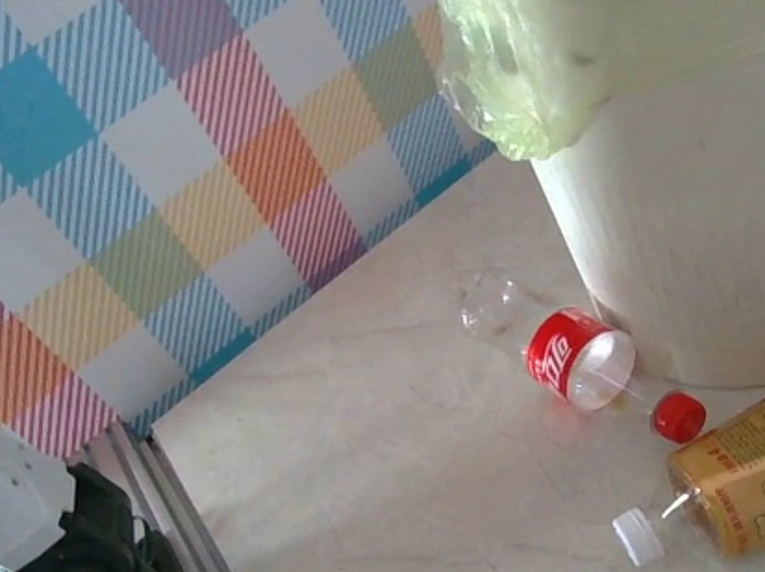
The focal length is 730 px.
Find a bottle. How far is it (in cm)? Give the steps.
Position in the image: (580, 358)
Edges: (561, 397), (602, 323)
Size in pixels = √((602 - 561)² + (397 - 323)²) = 85 px
Physical size ≈ 5.8 cm
Distance = focal length × physical size / size in pixels = 730 × 5.8 / 85 = 49.8 cm
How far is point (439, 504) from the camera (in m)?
0.534
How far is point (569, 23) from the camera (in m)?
0.328
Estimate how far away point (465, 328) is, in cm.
65.8
